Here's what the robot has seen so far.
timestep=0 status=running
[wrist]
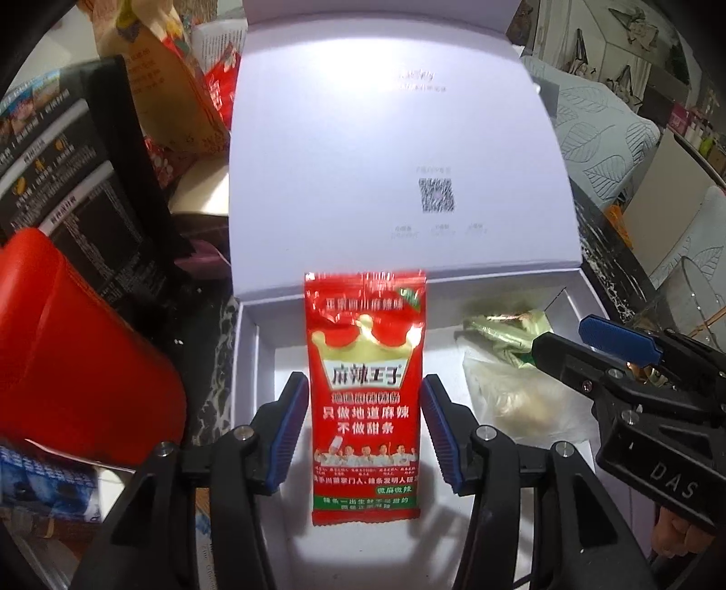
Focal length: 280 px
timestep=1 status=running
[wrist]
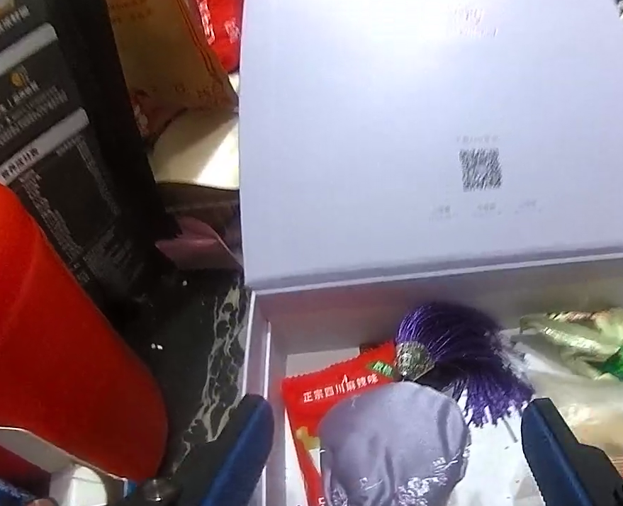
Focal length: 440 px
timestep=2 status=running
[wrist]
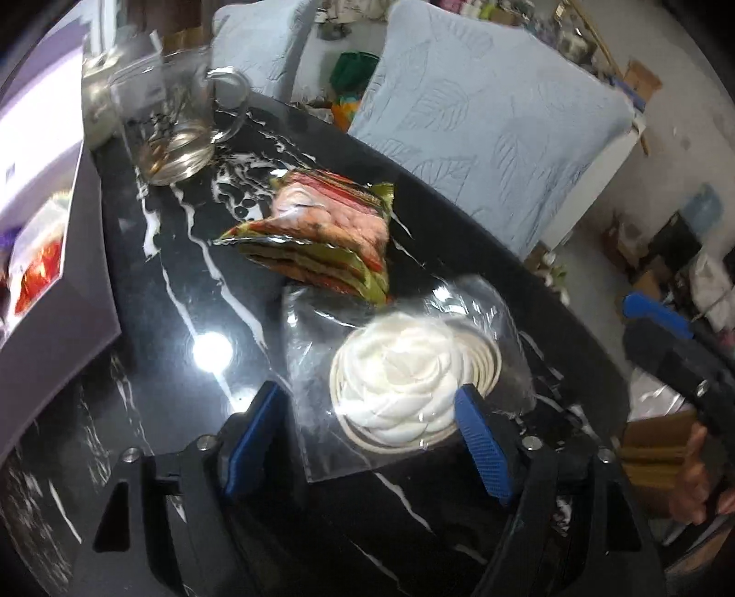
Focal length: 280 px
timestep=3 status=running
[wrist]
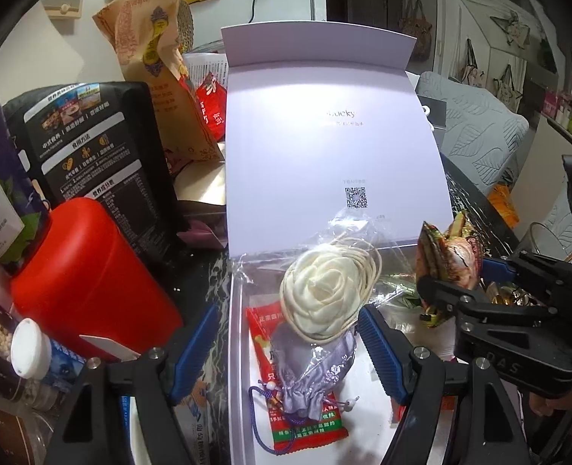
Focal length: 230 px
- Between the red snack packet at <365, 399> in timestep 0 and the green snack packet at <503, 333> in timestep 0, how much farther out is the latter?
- It's 44 mm deeper.
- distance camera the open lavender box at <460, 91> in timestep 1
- 191 mm, roughly.
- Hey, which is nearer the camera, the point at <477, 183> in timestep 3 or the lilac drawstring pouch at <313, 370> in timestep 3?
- It's the lilac drawstring pouch at <313, 370> in timestep 3.
